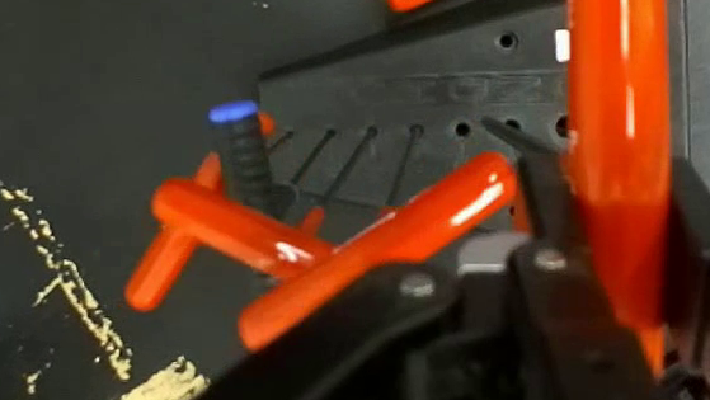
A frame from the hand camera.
3D distance between pixel [217, 395] and the black holder at [388, 97] (centimetres): 32.4
pixel [643, 257] depth value (centimetres): 14.8
nearer to lens (pixel [146, 239] / pixel [474, 111]): pixel [474, 111]
